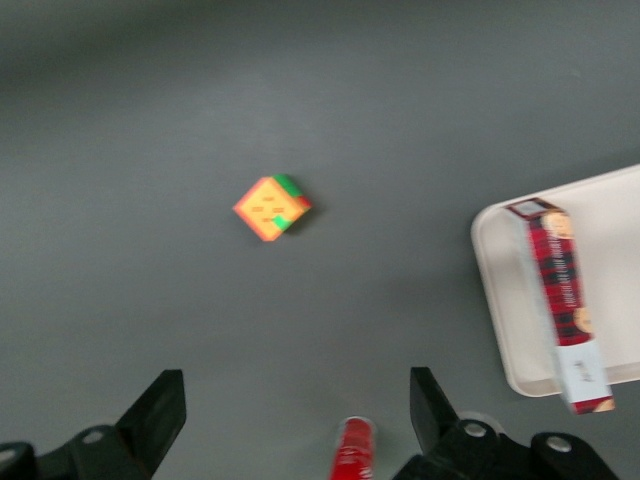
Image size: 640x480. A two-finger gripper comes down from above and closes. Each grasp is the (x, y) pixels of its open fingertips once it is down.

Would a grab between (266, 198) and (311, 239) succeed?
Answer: No

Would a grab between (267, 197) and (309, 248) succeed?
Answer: No

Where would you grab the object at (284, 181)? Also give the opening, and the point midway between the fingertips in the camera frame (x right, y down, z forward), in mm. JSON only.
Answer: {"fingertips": [[248, 184], [300, 230]], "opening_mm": 87, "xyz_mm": [-61, -47, 485]}

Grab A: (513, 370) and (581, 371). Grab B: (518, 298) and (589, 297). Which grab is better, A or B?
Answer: B

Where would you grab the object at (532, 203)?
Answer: [[529, 314], [585, 301]]

